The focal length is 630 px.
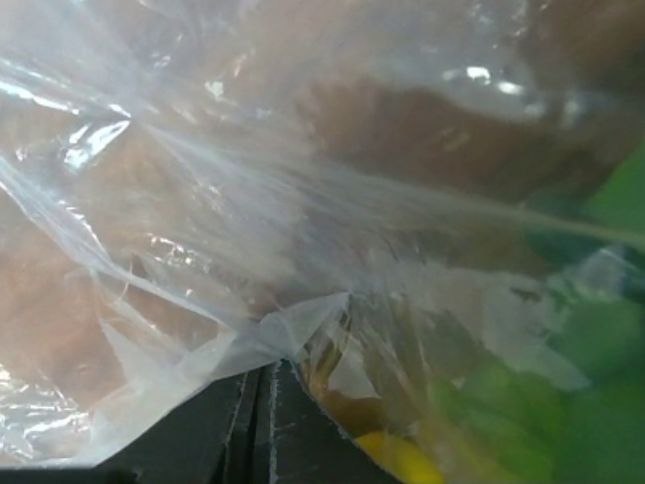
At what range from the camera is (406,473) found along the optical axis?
0.118 metres

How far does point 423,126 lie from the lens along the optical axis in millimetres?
94

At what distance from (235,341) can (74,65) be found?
61 mm

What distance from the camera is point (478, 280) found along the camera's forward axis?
0.105 metres

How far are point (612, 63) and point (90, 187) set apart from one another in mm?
94

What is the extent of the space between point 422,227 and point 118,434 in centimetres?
9.4

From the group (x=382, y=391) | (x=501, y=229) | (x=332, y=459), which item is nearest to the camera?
(x=332, y=459)

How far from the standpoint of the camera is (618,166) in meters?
0.090

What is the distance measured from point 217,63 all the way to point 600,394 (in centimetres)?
8.1

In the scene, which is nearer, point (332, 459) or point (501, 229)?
point (332, 459)

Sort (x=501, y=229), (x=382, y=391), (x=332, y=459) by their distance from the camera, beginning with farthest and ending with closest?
1. (x=382, y=391)
2. (x=501, y=229)
3. (x=332, y=459)

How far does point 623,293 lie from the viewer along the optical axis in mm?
95

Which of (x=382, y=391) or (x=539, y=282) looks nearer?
(x=539, y=282)

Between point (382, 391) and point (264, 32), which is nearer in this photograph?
point (264, 32)

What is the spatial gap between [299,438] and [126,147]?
6.2cm

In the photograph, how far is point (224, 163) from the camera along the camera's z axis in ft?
0.358

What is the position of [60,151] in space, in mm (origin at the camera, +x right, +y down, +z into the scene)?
(-51, -17, 119)

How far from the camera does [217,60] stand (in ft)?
0.319

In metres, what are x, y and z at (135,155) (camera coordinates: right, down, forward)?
(-0.034, -0.016, 0.114)

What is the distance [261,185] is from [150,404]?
2.56 inches

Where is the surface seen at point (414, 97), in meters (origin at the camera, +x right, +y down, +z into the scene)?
(0.013, -0.021, 0.092)

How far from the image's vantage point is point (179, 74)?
10.1cm

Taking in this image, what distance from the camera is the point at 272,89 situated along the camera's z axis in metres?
0.097
